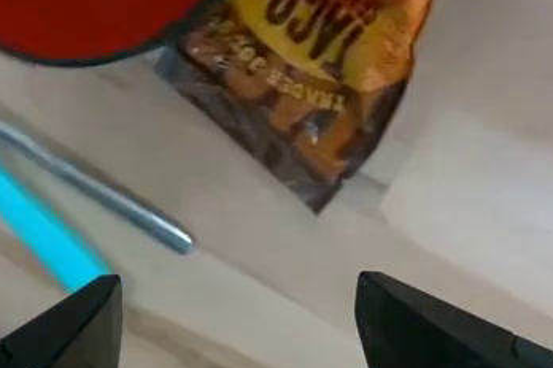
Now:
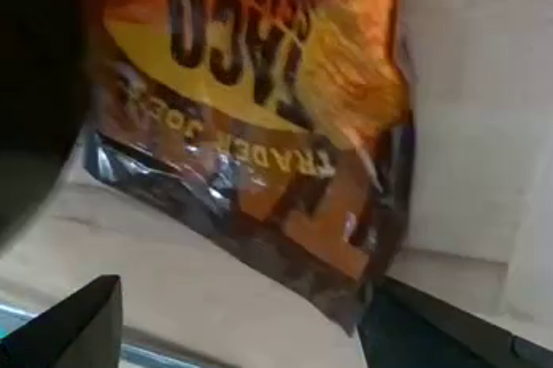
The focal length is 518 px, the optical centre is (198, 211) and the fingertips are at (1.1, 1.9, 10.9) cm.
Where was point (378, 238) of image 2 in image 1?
[355, 157]
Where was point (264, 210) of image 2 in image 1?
[284, 126]
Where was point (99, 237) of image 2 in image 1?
[122, 97]
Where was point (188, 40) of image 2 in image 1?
[280, 7]
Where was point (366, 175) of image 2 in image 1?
[361, 114]
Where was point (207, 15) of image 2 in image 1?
out of view
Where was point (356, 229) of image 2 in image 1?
[341, 148]
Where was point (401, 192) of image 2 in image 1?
[378, 130]
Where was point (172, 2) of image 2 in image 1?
out of view
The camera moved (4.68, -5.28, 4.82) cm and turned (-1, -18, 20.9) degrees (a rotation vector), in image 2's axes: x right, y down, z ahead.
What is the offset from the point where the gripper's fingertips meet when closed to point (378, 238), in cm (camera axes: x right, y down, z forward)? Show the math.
Same point in image 1: (355, 157)
Lens distortion: small
Without the rotation = (355, 157) rotated by (1, 18, -20.9) degrees = (517, 45)
Disparity in y = 45 - 238 = -193 px
Pixels from centre = 45 - 211 = -166 px
Depth = (focal length · move down - pixels from centre · move ahead) / disparity = (518 · (-5.28) - (-166) · 4.82) / (-193) = (-2735.04 - (-800.12)) / (-193) = -1934.92 / (-193) = 10.0 cm
Right of the camera = (x - centre x) · depth / focal length = (378 - 198) · 10.0 / 518 = 3.5 cm
Down from the camera = (y - centre y) · depth / focal length = (238 - 211) · 10.0 / 518 = 0.5 cm
From the fingertips = (right, down, depth) - fingertips = (3.5, 0.5, 10.0) - (1.1, 1.9, 10.9) = (2.4, -1.4, -0.9) cm
Between the fingers? maybe
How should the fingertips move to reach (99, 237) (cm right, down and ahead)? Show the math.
Same point in image 1: (122, 97)
Lens distortion: small
Without the rotation = (122, 97) rotated by (1, 18, -20.9) degrees = (245, 94)
Disparity in x = 245 - 99 = 146 px
Pixels from centre = 245 - 198 = 47 px
Depth = (focal length · move right - pixels from centre · move ahead) / disparity = (518 · 4.68 - 47 · 4.82) / 146 = (2424.24 - 226.54) / 146 = 2197.7 / 146 = 15.1 cm
Right of the camera = (x - centre x) · depth / focal length = (99 - 198) · 15.1 / 518 = -2.9 cm
Down from the camera = (y - centre y) · depth / focal length = (237 - 211) · 15.1 / 518 = 0.8 cm
From the fingertips = (right, down, depth) - fingertips = (-2.9, 0.8, 15.1) - (1.1, 1.9, 10.9) = (-4.0, -1.1, 4.2) cm
Between the fingers? no
